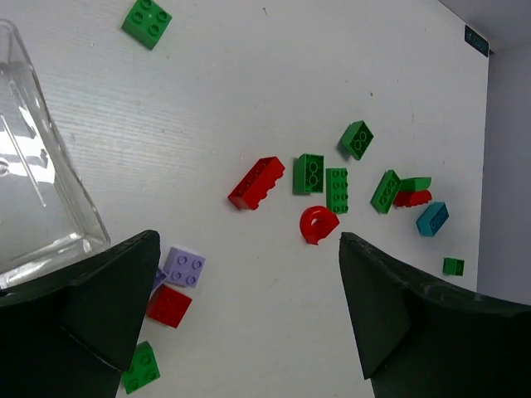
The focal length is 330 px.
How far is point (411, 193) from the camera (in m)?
0.512
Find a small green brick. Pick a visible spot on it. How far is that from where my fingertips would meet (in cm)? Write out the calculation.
Where the fingertips would meet: at (247, 238), depth: about 14.9 cm
Small green brick: at (336, 176), depth: about 43.6 cm
Forward = object depth - fingertip depth = 43.6 - 14.9 = 28.7 cm
Right of the fingertips: about 10.8 cm
Down from the fingertips: about -5.2 cm
Distance = sqrt(forward^2 + right^2 + down^2) = sqrt(28.7^2 + 10.8^2 + (-5.2)^2) = 31.1 cm
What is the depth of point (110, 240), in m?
0.296
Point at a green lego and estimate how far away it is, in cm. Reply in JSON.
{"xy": [146, 21], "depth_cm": 29.1}
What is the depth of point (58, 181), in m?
0.273
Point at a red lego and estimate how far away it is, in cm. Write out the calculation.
Position in the image: (260, 178)
Edges: (238, 207), (278, 159)
Apparent span = sqrt((278 - 238)^2 + (207 - 159)^2) = 62 px
Actual span: about 6.9 cm
Depth = focal length * actual span / apparent span = 330 * 6.9 / 62 = 36.7 cm
